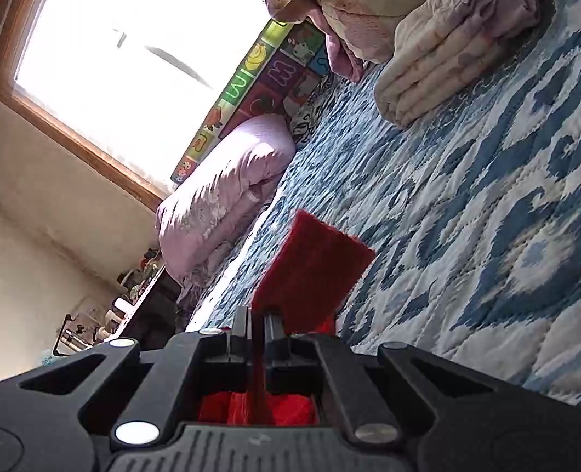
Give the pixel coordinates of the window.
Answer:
[131, 29]

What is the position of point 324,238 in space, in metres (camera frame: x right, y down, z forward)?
(0.012, 0.001, 0.143)

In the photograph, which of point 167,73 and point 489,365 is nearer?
point 489,365

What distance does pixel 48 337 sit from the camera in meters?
1.98

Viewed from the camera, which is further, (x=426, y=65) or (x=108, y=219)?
(x=108, y=219)

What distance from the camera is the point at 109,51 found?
191.1cm

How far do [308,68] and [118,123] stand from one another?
1116 millimetres

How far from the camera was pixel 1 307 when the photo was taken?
6.224ft

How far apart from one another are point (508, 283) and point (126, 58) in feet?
7.30

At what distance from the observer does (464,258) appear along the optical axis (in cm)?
22.9

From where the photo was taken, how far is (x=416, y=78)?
1.399ft

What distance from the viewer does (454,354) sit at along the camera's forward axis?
18.9 centimetres

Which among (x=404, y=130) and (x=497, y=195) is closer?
(x=497, y=195)

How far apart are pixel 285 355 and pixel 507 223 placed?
169 millimetres

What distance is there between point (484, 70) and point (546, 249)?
0.26m

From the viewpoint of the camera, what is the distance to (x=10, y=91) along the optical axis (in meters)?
2.01

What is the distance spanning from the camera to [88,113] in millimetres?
2086

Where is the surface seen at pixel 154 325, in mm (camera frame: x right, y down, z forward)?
(-875, 590, 2515)
